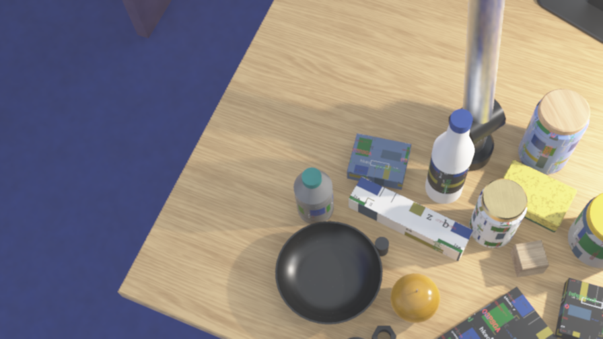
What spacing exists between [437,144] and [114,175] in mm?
1333

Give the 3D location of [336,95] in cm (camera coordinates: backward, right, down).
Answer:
(-131.0, 6.1, -13.0)

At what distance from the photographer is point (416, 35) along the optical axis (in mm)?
1354

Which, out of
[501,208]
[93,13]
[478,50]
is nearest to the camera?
[478,50]

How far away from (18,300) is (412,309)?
4.445 ft

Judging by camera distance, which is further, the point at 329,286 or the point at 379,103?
the point at 379,103

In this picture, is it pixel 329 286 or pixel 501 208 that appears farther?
pixel 329 286

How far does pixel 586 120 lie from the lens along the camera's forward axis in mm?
1091

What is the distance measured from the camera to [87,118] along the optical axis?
227.7 centimetres

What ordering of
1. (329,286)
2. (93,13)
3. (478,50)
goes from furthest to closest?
1. (93,13)
2. (329,286)
3. (478,50)

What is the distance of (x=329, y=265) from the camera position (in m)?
1.172

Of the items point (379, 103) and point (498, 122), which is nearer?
point (498, 122)

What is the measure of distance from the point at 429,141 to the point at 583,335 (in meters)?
0.391

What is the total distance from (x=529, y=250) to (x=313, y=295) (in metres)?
0.336

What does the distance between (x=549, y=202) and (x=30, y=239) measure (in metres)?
1.511

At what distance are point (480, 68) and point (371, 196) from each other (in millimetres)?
281

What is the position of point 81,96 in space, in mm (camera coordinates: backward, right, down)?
(-2313, -686, -228)

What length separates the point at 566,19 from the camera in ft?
4.387

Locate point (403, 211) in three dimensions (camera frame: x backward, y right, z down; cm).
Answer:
(-116.7, 16.1, 6.6)

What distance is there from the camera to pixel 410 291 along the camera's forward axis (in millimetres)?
1081

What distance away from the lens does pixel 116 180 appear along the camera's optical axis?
2.179 meters

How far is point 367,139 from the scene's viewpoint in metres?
1.237

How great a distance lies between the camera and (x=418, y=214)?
1.163 m
